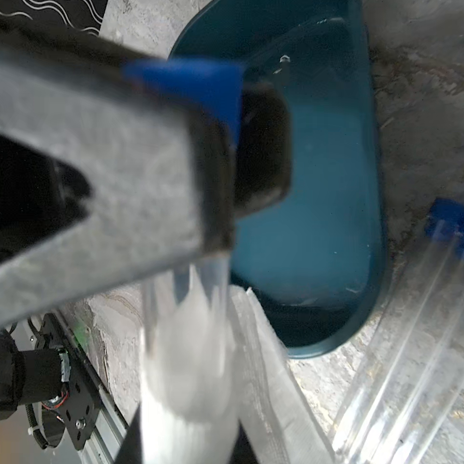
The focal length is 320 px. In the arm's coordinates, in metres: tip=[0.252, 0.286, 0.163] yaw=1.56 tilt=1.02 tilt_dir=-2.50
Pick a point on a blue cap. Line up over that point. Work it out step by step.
Blue cap: pixel (451, 211)
Spot straight below the gripper: (366, 369)
Gap right in the image: about 0.057 m
Gap up in the image: about 0.080 m
Image right, in the arm's axes = (cos(yaw), sin(yaw)) = (cos(1.56), sin(1.56)) = (0.011, 1.000)
Image up, in the arm's axes = (-sin(yaw), cos(yaw)) = (-1.000, 0.011)
Move = gap right * image right + gap up * image up = 0.057 * (0.011, 1.000) + 0.080 * (-1.000, 0.011) = (-0.079, 0.058) m
Goal = tip + move = (0.252, 0.286) + (-0.079, 0.058) = (0.173, 0.344) m
Distance to move = sqrt((-0.079)^2 + 0.058^2) = 0.098 m
Already lined up (within 0.02 m)? 0.098 >= 0.02, so no
